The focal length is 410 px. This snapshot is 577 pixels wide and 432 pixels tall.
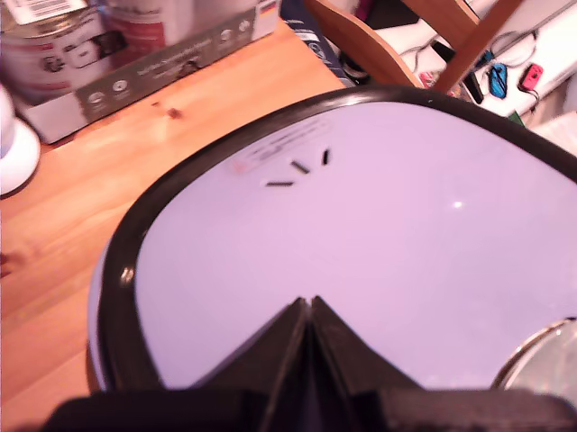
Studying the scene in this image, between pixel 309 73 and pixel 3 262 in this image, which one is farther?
pixel 309 73

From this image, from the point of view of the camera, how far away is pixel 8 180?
0.375m

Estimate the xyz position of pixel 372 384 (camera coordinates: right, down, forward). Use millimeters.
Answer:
(16, 33, 79)

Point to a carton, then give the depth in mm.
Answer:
(155, 68), 450 mm

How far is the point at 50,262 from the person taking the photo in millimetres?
373

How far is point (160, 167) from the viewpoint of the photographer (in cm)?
43.7

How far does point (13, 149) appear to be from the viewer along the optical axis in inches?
14.43

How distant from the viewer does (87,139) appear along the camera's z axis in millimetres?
434

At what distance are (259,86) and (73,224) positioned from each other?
27.0cm

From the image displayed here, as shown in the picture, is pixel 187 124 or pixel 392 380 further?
pixel 187 124

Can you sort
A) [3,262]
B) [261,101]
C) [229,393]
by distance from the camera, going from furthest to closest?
[261,101] → [3,262] → [229,393]

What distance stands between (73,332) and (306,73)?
1.327 feet

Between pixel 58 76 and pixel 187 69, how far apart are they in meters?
0.156

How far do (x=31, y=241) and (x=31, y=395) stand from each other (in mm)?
135

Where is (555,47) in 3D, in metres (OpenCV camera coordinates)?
(0.900, -0.574, 1.394)

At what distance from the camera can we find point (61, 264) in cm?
37.5

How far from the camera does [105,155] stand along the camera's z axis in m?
0.430

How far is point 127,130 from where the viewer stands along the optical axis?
0.448 metres
